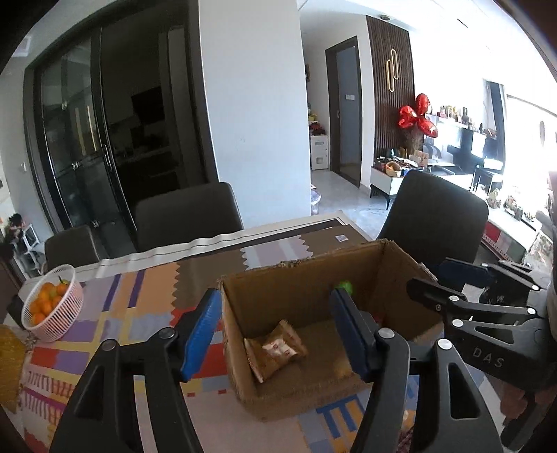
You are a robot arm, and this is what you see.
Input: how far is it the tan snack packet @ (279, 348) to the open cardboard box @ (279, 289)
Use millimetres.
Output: 84 mm.
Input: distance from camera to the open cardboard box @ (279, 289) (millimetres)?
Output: 266 mm.
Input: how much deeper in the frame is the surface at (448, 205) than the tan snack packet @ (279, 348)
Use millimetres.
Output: 277 mm.
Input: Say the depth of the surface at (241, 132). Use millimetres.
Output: 1149 mm.
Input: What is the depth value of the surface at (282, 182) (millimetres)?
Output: 1385 mm.
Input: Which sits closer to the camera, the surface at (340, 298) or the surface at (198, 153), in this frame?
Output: The surface at (340, 298).
